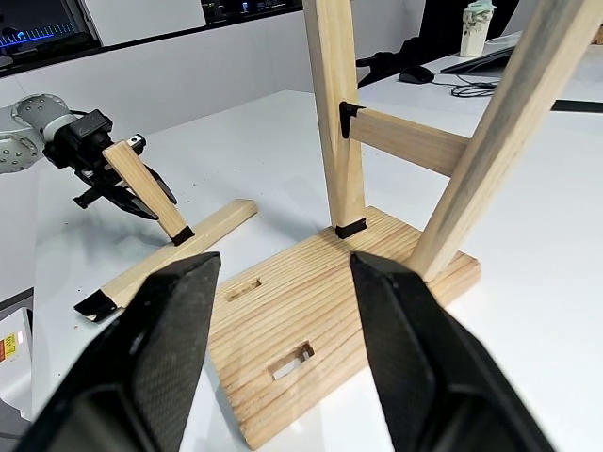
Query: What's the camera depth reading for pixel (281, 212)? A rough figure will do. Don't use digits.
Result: forty-one centimetres
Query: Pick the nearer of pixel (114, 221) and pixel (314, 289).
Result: pixel (314, 289)
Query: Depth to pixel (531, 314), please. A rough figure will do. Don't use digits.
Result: twenty-three centimetres
